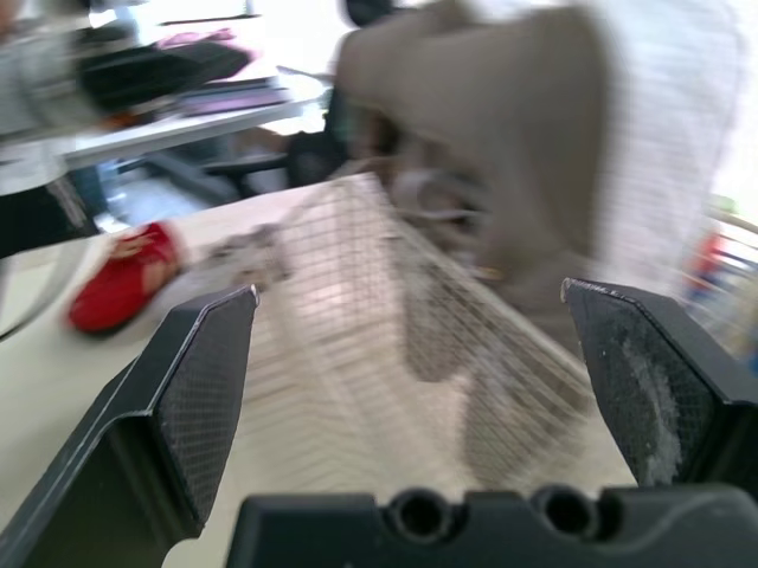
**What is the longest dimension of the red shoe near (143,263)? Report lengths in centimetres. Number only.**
14.4

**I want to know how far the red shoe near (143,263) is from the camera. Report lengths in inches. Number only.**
20.2

